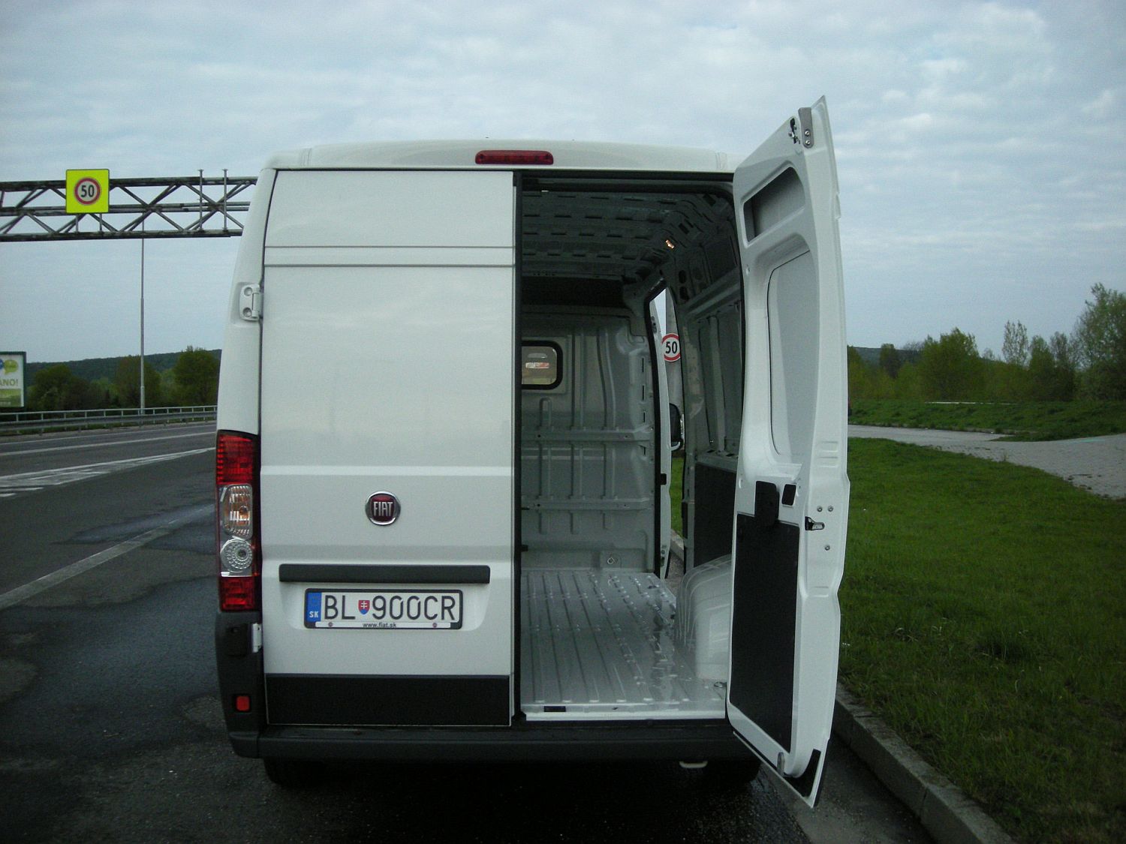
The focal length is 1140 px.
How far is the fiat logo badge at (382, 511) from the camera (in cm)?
386.5
